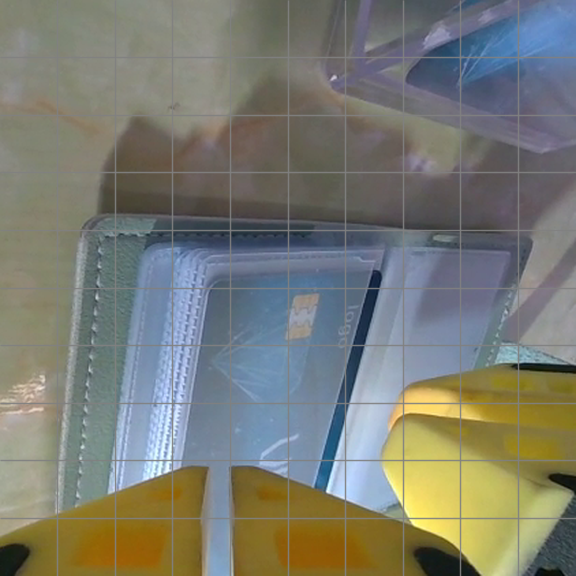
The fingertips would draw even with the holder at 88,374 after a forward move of 2 cm.
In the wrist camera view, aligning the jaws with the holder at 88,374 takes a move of 3 cm left and 0 cm up.
